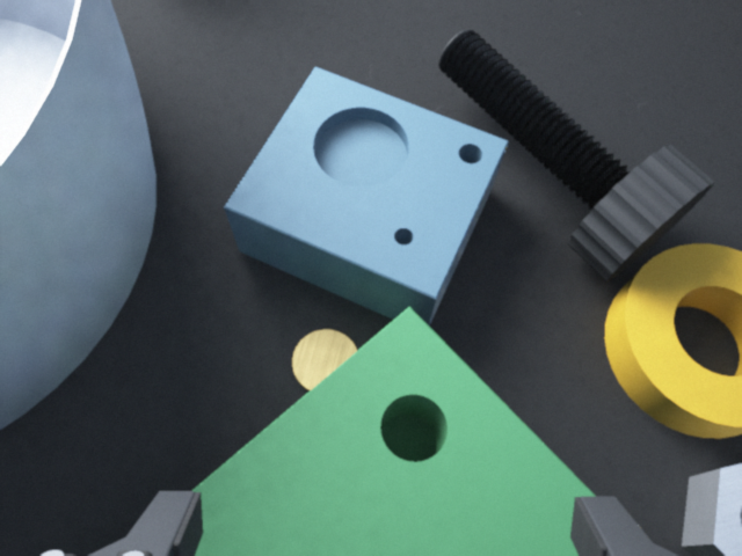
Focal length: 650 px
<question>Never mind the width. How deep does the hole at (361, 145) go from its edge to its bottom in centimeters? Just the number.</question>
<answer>0.7</answer>
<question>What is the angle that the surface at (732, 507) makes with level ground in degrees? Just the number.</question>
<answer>0</answer>
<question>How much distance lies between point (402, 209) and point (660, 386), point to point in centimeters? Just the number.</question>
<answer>10.1</answer>
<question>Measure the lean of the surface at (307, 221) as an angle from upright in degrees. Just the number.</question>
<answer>90</answer>
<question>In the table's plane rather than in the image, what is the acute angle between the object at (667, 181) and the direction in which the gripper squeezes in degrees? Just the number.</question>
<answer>50</answer>
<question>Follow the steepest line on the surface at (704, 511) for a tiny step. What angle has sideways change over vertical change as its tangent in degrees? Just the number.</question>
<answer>0</answer>
